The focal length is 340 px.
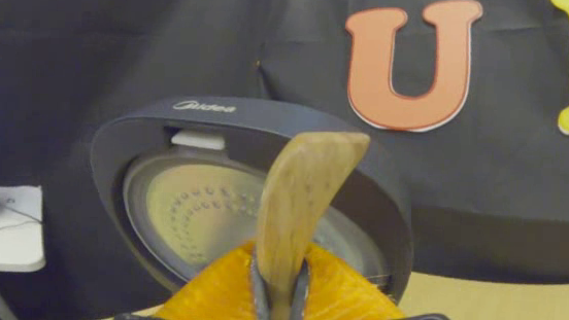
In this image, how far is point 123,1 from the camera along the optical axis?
70.4cm

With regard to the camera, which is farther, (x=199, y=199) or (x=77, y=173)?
(x=77, y=173)

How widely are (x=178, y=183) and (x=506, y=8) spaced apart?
64.7 centimetres

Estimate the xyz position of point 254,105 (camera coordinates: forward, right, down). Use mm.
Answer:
(156, -15, -30)

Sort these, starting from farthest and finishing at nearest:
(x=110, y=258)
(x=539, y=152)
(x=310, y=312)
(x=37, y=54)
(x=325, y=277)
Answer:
(x=110, y=258) > (x=37, y=54) > (x=539, y=152) > (x=325, y=277) > (x=310, y=312)

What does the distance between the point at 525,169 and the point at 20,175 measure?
1.250m

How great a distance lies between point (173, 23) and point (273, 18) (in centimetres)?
28.9

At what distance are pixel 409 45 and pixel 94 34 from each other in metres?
0.790

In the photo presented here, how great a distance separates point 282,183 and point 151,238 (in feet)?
0.598

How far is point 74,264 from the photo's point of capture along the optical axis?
0.833m

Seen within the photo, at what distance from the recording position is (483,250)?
1.839 ft

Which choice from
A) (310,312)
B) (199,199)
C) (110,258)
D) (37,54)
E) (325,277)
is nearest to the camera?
(310,312)

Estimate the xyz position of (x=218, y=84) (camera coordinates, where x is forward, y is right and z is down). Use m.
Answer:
(0.868, -0.183, -0.229)

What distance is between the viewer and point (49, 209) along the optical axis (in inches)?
30.86

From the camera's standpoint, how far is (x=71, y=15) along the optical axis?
66.7 cm

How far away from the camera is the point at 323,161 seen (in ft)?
0.368

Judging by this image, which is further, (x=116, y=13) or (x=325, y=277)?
(x=116, y=13)

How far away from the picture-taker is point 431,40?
23.30 inches

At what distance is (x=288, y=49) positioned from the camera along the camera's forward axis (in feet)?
2.733

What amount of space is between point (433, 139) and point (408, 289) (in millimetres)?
362

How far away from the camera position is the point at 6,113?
0.715 metres

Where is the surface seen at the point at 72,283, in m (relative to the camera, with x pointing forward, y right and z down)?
(0.841, -0.669, 0.504)

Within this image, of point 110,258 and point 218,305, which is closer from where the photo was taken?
point 218,305
